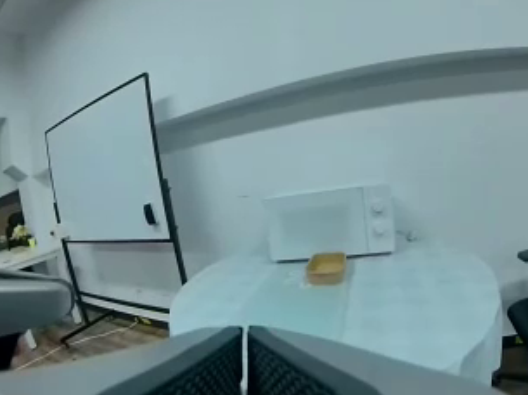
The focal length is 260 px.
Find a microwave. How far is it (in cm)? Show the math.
Pixel: (350, 220)
Edge pixels: (268, 230), (394, 217)
Size in pixels = √((394 - 268)² + (230 - 217)²) = 127 px
Actual size ≈ 45.1 cm
Distance = focal length × actual size / size in pixels = 260 × 45.1 / 127 = 92.3 cm
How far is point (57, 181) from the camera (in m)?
1.717
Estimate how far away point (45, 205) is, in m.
2.156
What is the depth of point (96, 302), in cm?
225.7
